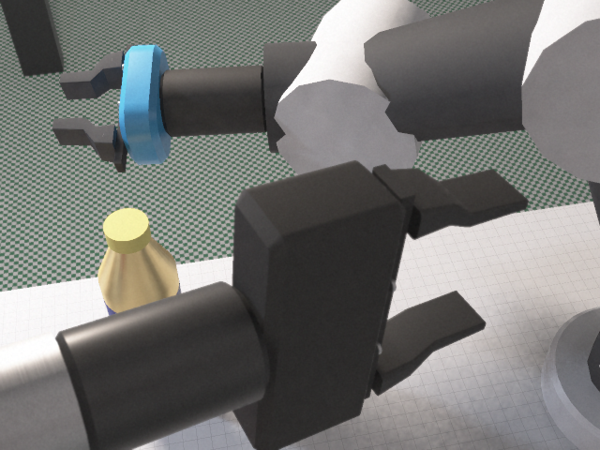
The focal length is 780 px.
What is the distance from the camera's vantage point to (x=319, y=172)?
258mm

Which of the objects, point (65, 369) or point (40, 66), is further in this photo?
point (40, 66)

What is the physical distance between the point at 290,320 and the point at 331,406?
64 mm

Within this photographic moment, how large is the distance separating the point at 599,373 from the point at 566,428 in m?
0.049

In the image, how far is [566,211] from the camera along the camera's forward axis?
2.483ft

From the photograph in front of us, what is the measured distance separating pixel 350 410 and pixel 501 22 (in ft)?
0.784

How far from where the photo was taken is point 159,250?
21.50 inches

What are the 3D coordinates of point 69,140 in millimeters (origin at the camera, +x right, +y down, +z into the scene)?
(-167, -62, 568)

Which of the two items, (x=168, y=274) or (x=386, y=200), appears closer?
(x=386, y=200)

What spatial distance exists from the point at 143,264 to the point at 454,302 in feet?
0.848

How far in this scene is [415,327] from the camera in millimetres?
329

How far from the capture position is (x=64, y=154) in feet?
6.733

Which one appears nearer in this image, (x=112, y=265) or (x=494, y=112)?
(x=494, y=112)

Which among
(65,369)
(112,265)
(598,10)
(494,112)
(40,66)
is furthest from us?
(40,66)

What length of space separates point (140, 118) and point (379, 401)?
0.284 m

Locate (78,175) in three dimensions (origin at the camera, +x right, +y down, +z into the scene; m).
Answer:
(-0.566, -0.126, 1.996)

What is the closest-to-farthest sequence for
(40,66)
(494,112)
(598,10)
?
(598,10) → (494,112) → (40,66)

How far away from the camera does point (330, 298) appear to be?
0.257m

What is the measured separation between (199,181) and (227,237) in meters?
0.209

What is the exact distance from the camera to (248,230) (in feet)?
0.801

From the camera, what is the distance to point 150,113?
0.539 m

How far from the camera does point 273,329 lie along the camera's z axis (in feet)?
0.835

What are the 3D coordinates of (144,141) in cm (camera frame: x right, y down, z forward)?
(-10.8, -5.9, 54.6)
